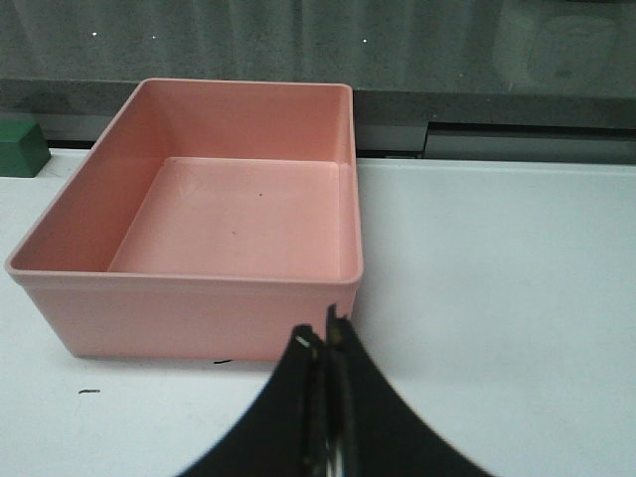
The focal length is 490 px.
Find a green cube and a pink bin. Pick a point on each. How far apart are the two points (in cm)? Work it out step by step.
Green cube: pixel (25, 154), depth: about 56.6 cm
Pink bin: pixel (202, 234), depth: about 50.1 cm
Difference in the image plane: about 23.5 cm
Depth difference = 56.6 - 50.1 = 6.5 cm
Total distance = sqrt(difference in the image plane^2 + depth difference^2) = sqrt(23.5^2 + 6.5^2) = 24.4 cm
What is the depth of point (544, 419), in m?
0.355
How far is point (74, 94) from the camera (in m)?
0.585
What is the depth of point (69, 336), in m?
0.367
